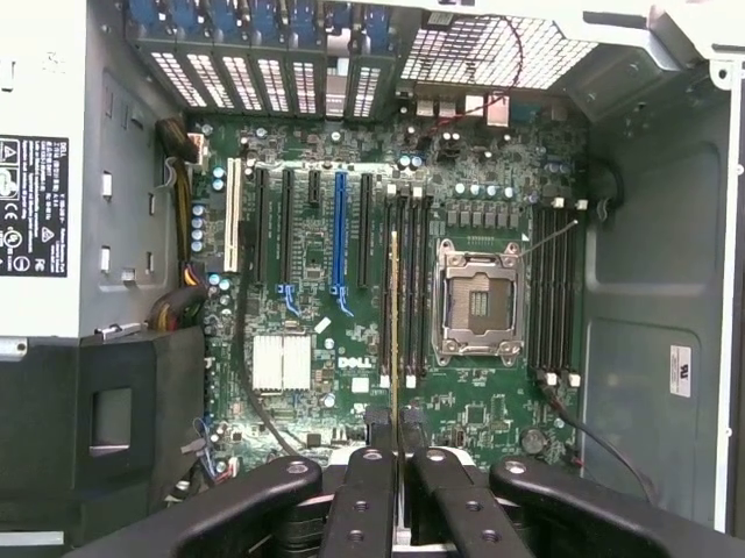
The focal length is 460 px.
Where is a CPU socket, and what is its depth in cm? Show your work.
Position in the image: (480, 287)
Edge pixels: (477, 354), (479, 252)
Apparent size = sqrt((479 - 477)**2 + (354 - 252)**2) = 102 px
True size ~ 8.4 cm
Depth = focal length * true size / apparent size = 460 * 8.4 / 102 = 37.9 cm
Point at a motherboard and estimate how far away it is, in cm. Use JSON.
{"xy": [410, 244], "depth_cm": 37.0}
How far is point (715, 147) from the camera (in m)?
0.253
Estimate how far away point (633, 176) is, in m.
0.333
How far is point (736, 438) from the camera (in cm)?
24.0
